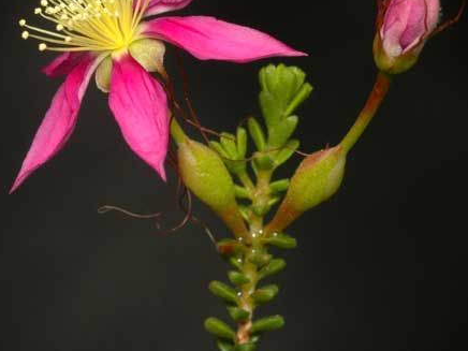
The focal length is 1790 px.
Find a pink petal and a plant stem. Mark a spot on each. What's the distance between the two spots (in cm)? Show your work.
Pink petal: pixel (218, 40), depth ≈ 12.1 cm
Plant stem: pixel (253, 253), depth ≈ 11.6 cm
Difference across the image ≈ 1.4 cm
Depth difference = 12.1 - 11.6 = 0.5 cm
Straight-line distance = sqrt(difference across the image^2 + depth difference^2) = sqrt(1.4^2 + 0.5^2) = 1.5 cm
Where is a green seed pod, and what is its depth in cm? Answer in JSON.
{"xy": [208, 179], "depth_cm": 11.5}
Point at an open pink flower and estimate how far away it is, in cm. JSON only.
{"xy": [126, 48], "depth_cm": 12.8}
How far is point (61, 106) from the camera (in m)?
0.122
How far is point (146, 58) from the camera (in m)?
0.126
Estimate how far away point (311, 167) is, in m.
0.116
